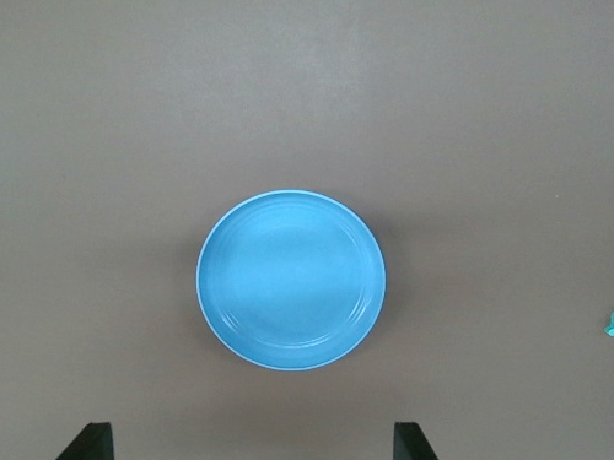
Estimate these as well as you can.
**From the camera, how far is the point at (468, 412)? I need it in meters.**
0.553 meters, roughly.

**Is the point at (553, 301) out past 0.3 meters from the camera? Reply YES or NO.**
YES

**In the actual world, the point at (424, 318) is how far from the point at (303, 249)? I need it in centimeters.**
15.6 centimeters or so.

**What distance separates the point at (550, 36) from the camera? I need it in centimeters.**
Looks like 47.9 centimeters.

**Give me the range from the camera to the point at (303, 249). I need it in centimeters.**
50.8 centimeters, roughly.

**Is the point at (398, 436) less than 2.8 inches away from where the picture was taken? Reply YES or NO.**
NO

